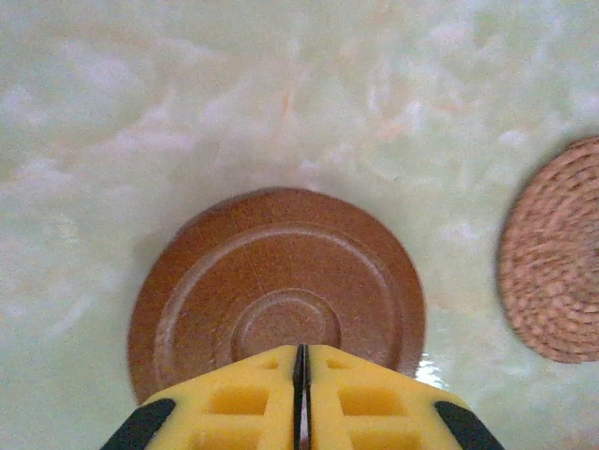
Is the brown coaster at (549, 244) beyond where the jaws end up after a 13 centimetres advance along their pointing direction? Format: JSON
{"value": false}
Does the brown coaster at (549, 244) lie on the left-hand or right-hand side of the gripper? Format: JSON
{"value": "right"}
